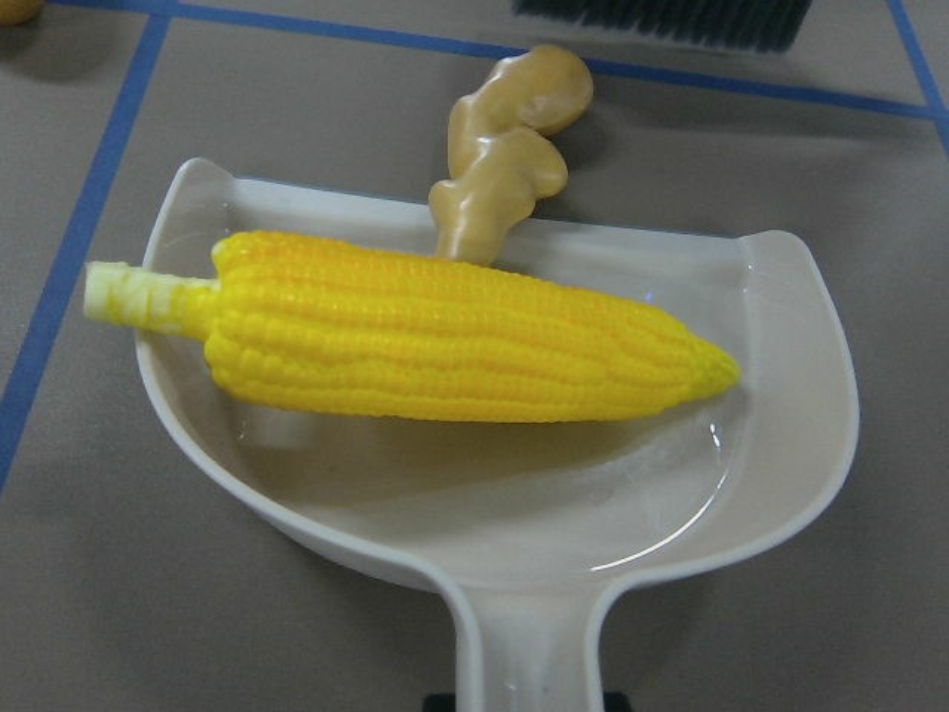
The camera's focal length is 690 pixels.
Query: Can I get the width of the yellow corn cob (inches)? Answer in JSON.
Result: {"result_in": 1.8}
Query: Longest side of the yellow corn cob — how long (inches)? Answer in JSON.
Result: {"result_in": 8.1}
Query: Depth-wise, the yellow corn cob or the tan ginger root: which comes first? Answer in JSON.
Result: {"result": "yellow corn cob"}
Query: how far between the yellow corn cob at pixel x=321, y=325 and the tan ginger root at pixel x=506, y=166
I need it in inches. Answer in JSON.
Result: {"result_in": 4.7}
